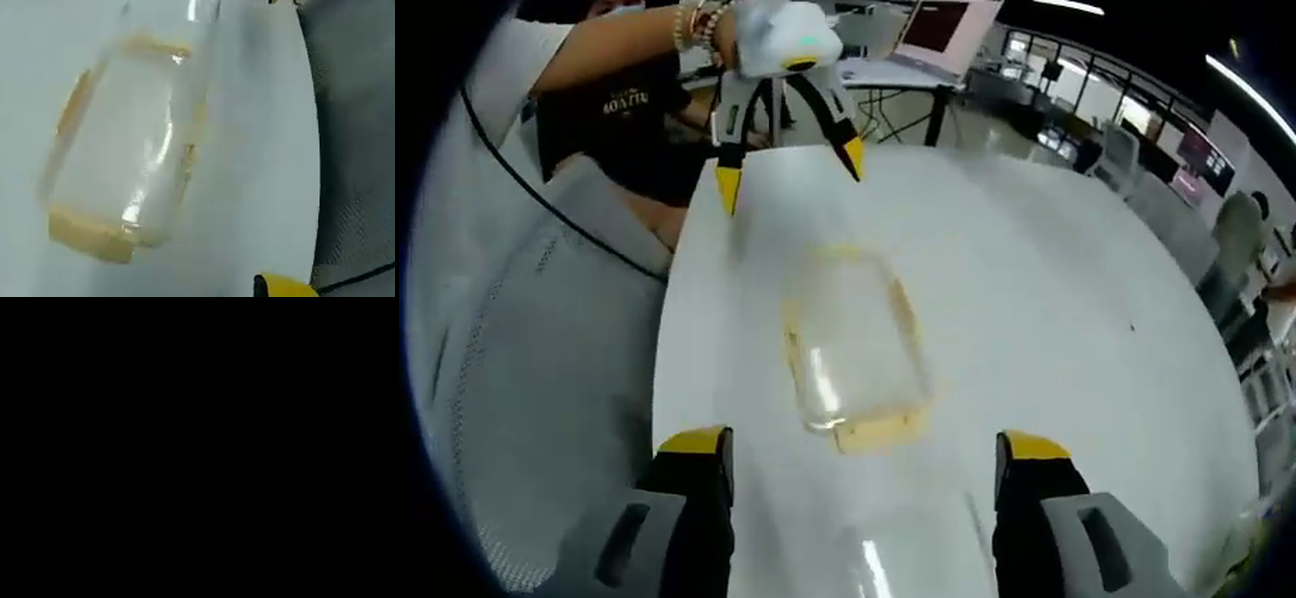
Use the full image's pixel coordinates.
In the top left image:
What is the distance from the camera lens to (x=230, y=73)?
0.27 m

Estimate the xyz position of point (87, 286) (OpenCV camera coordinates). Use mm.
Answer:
(-73, 99, 160)

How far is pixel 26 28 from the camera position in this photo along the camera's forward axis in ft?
0.80

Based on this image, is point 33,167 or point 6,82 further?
point 6,82

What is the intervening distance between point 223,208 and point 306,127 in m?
0.13

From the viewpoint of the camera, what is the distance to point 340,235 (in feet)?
0.72

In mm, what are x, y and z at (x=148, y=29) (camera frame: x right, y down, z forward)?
(-48, -132, 271)

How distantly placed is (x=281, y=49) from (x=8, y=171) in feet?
1.05

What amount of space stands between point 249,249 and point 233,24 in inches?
9.86

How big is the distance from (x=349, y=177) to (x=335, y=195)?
2.4cm

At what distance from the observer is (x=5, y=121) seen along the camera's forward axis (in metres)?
0.19

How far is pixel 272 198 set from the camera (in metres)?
0.22

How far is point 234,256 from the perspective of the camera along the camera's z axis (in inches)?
7.60

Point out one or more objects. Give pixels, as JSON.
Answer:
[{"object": "clear container", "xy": [131, 143]}]

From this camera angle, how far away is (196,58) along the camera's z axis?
26.4 cm

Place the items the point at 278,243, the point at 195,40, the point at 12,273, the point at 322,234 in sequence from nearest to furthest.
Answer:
the point at 12,273, the point at 278,243, the point at 322,234, the point at 195,40

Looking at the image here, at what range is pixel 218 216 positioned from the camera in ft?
0.67

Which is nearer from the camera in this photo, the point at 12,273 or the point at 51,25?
the point at 12,273
